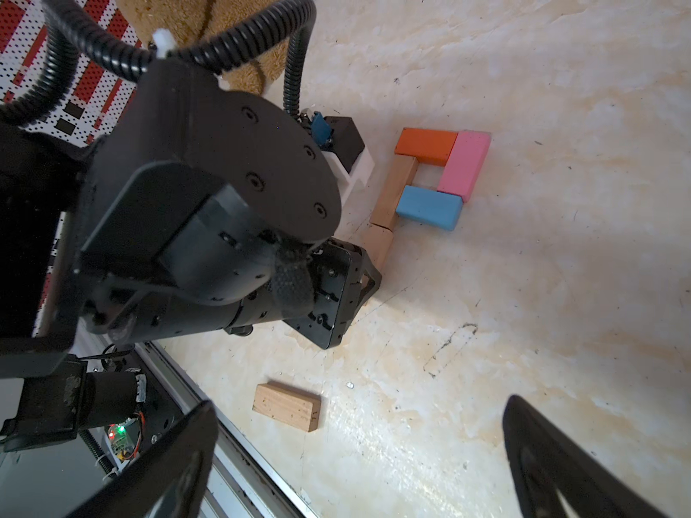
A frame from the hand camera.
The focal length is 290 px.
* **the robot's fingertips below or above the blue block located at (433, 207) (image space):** below
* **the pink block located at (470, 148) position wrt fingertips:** 107 mm to the right, 49 mm up, 224 mm forward
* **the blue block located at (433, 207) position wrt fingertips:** 73 mm to the right, 2 mm up, 203 mm forward
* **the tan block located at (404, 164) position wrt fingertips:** 51 mm to the right, 30 mm up, 250 mm forward
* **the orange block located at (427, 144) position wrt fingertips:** 72 mm to the right, 49 mm up, 249 mm forward
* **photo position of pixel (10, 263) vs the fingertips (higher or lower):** higher
